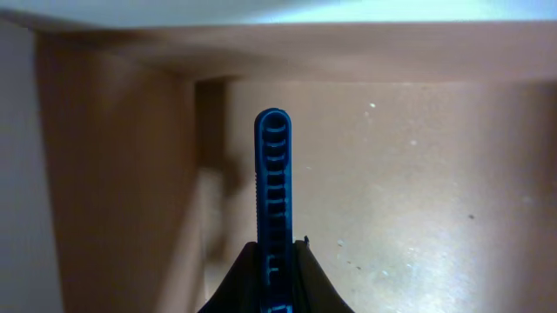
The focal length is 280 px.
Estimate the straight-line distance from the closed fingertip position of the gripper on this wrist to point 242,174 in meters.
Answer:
0.045

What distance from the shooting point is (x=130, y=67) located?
0.247 ft

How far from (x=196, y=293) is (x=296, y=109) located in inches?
3.78

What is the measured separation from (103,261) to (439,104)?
13.0 centimetres

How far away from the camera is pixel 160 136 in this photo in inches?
3.67

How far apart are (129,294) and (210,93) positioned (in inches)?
3.21

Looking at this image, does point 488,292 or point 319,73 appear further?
point 488,292

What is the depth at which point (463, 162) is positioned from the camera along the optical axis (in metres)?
0.122

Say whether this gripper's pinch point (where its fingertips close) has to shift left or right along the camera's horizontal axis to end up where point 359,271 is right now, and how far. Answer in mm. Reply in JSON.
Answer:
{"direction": "right", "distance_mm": 39}

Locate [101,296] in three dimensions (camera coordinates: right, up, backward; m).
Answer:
(-0.042, -0.033, -0.066)

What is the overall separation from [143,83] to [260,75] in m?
0.040

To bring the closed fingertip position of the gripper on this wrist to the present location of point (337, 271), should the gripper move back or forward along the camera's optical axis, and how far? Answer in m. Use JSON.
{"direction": "forward", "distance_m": 0.037}

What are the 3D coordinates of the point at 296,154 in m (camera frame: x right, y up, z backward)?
(0.008, 0.001, -0.127)

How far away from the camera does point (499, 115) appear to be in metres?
0.118

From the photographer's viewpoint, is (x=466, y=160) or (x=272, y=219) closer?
(x=272, y=219)

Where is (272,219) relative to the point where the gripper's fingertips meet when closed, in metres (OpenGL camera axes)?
(-0.001, 0.015, 0.011)

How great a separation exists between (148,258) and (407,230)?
0.350ft

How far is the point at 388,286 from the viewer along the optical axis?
13.2 cm

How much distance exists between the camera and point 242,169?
0.129 m

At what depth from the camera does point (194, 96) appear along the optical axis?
122 millimetres

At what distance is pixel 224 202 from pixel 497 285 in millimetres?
132

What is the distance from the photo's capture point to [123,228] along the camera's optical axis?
2.91 inches

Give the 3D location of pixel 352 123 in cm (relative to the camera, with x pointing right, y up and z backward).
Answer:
(3.2, 1.4, -12.3)

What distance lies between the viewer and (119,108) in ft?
0.233

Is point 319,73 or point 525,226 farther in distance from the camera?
point 525,226
